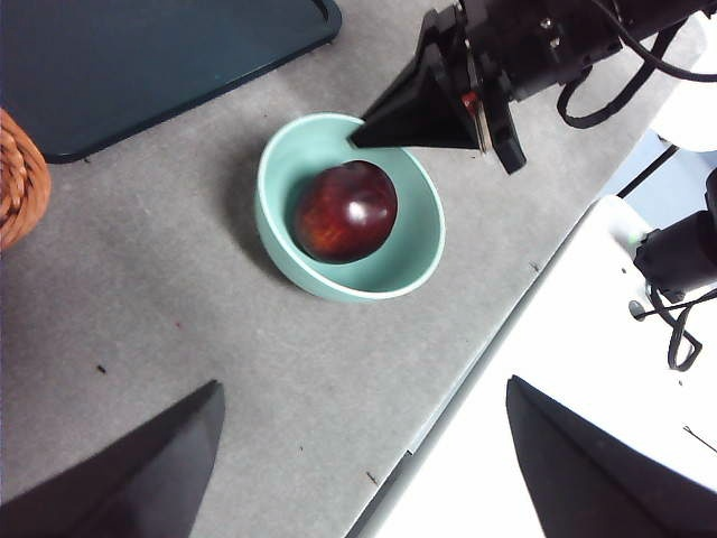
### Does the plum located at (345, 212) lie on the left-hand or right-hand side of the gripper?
Left

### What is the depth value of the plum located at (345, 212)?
About 296 millimetres

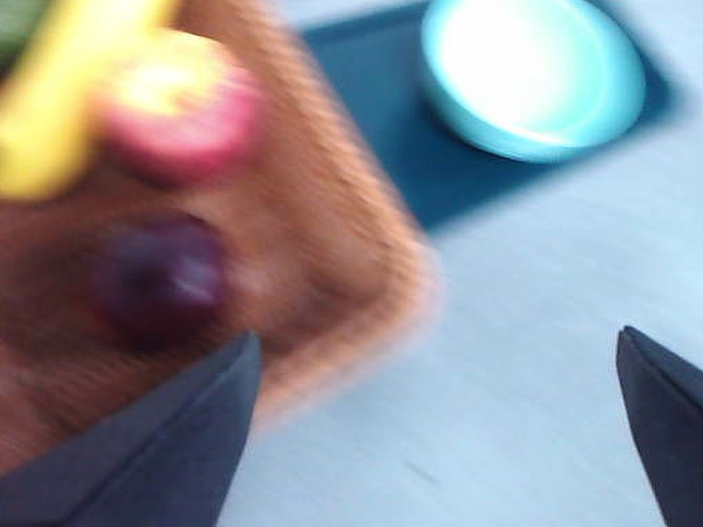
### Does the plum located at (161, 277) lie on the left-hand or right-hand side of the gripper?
Left

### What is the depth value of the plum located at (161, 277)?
About 238 millimetres

